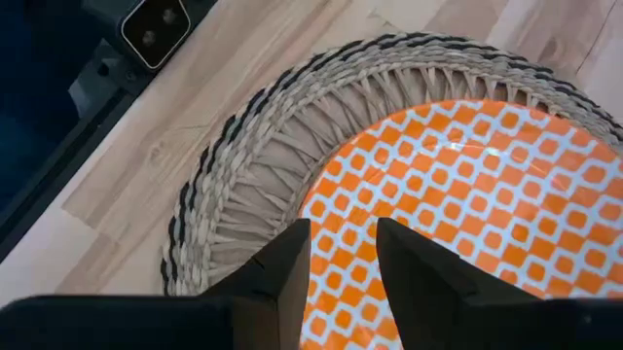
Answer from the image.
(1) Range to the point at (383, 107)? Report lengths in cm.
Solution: 20.3 cm
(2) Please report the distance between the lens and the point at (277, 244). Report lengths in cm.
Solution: 8.1 cm
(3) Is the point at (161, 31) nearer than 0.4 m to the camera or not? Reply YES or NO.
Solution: YES
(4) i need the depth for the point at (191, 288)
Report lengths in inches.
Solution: 7.1 in
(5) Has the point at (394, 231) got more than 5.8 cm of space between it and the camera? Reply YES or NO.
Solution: YES
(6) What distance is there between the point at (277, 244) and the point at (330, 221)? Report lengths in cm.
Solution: 10.4 cm
